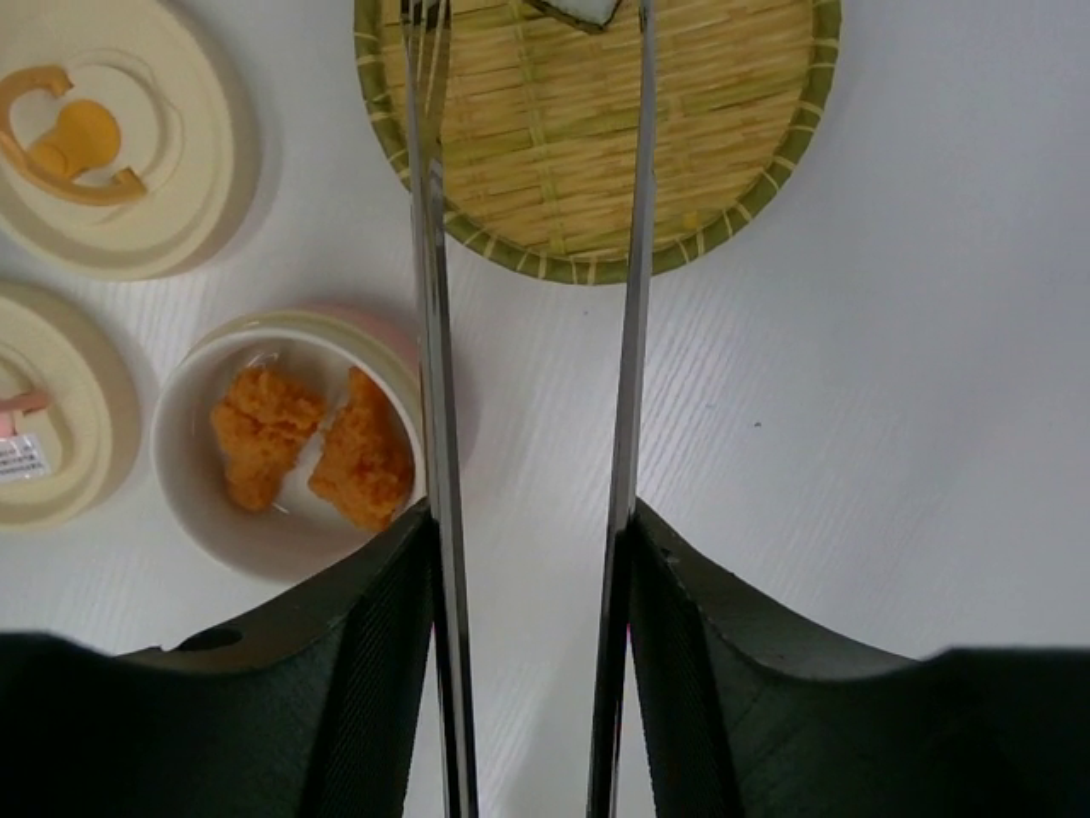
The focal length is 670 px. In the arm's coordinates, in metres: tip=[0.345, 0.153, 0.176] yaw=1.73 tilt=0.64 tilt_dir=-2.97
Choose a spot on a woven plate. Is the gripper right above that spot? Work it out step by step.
Woven plate: pixel (733, 155)
Spot straight below the gripper: (536, 377)
Offset right in the picture: about 0.077 m
Offset up in the picture: about 0.092 m
Picture right, in the arm's axes = (cos(yaw), sin(yaw)) = (cos(1.73), sin(1.73)) = (-0.159, 0.987)
Picture up, in the arm's axes = (-sin(yaw), cos(yaw)) = (-0.987, -0.159)
Move = offset right * picture right + offset up * picture up = 0.077 * (-0.159, 0.987) + 0.092 * (-0.987, -0.159) = (-0.103, 0.061) m
Goal = tip + move = (0.345, 0.153) + (-0.103, 0.061) = (0.242, 0.214) m
Length of the move = sqrt((-0.103)^2 + 0.061^2) = 0.120 m
Lined up (within 0.02 m)? 0.120 >= 0.02, so no
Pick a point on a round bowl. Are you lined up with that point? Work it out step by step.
Round bowl: pixel (184, 512)
Spot straight below the gripper: (536, 377)
Offset right in the picture: about -0.140 m
Offset up in the picture: about -0.047 m
Picture right, in the arm's axes = (cos(yaw), sin(yaw)) = (cos(1.73), sin(1.73)) = (-0.159, 0.987)
Picture up, in the arm's axes = (-sin(yaw), cos(yaw)) = (-0.987, -0.159)
Move = offset right * picture right + offset up * picture up = -0.140 * (-0.159, 0.987) + (-0.047) * (-0.987, -0.159) = (0.069, -0.131) m
Goal = tip + move = (0.345, 0.153) + (0.069, -0.131) = (0.414, 0.022) m
Length of the move = sqrt(0.069^2 + (-0.131)^2) = 0.148 m
Lined up (within 0.02 m)? 0.148 >= 0.02, so no
